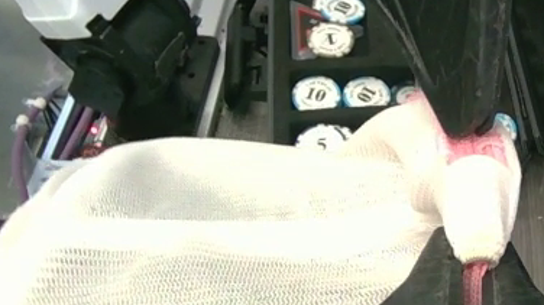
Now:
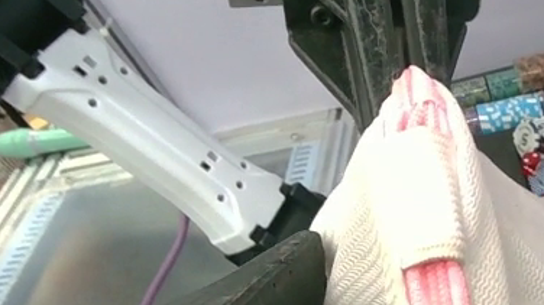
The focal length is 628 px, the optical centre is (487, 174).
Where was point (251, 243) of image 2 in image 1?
[86, 34]
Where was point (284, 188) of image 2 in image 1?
out of view
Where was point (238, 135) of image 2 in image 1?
out of view
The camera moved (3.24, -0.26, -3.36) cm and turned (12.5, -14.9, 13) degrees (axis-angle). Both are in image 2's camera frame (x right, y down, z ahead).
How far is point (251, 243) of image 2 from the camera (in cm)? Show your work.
In image 1: (86, 34)
Lens distortion: too large to triangulate
Depth by eye ≈ 49.6 cm
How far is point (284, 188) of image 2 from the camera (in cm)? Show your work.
In image 1: out of view, so can't triangulate
Depth by eye ≈ 52.4 cm
